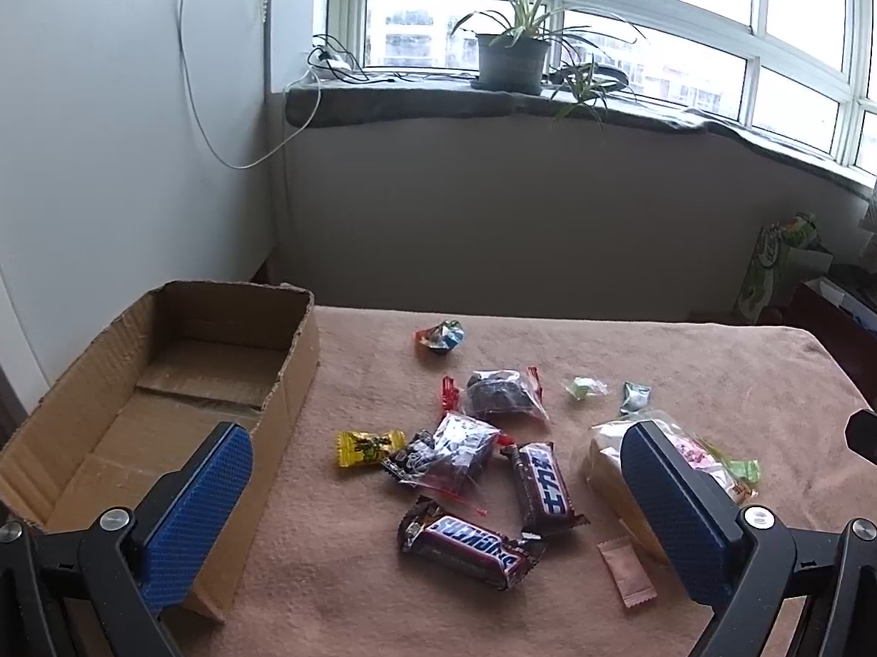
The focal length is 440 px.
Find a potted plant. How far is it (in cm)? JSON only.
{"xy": [508, 51], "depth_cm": 72.4}
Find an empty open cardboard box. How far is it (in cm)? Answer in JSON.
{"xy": [175, 416], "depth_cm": 29.2}
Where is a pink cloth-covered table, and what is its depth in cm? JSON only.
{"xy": [375, 642], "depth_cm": 17.3}
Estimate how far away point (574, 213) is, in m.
0.830
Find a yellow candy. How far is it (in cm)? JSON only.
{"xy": [368, 446], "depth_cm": 28.5}
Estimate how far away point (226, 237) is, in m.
0.633
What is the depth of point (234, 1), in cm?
51.1
